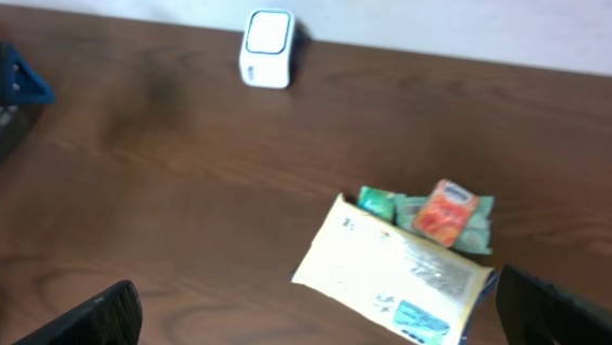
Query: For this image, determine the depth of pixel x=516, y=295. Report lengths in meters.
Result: 0.084 m
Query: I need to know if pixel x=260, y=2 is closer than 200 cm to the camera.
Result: yes
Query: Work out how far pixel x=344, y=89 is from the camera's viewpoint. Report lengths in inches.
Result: 25.3 in
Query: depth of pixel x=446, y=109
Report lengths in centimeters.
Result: 60.4 cm
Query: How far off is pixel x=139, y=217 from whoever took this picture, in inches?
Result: 21.3 in
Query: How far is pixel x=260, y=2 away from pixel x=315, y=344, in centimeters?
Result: 60.4 cm
